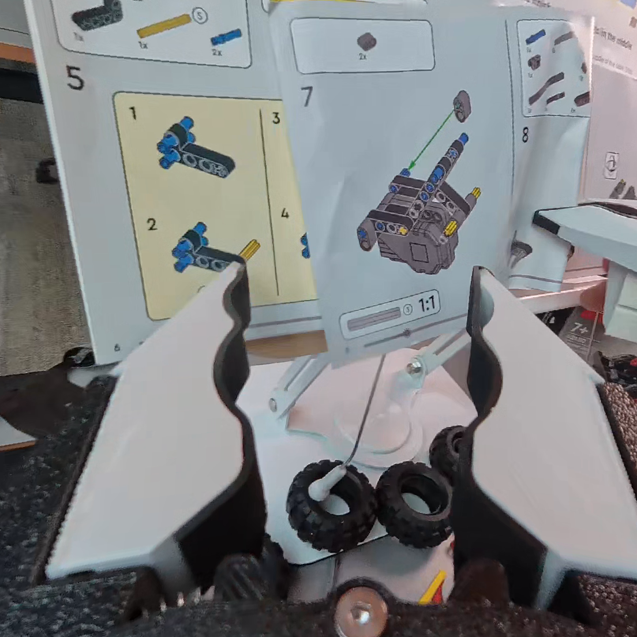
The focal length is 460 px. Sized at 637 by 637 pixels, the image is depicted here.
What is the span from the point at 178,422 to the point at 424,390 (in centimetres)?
36.0

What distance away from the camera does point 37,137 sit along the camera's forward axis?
8.134ft

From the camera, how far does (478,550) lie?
0.237ft

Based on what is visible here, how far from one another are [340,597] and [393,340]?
139 mm

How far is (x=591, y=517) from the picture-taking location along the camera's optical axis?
2.47 inches

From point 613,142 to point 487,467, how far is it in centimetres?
29.2

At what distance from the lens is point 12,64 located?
1291mm

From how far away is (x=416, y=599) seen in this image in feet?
0.89

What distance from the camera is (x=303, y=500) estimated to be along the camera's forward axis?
0.28 m

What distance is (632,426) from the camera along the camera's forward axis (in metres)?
0.08

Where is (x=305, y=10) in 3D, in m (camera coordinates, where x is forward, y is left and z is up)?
(0.156, 0.003, 0.102)

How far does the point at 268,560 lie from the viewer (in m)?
0.25

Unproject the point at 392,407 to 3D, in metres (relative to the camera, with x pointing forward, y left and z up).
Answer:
(0.378, -0.063, -0.075)

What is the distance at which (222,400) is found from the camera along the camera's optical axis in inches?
3.48

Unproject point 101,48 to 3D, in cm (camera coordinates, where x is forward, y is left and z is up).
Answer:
(13.7, 5.9, 7.5)
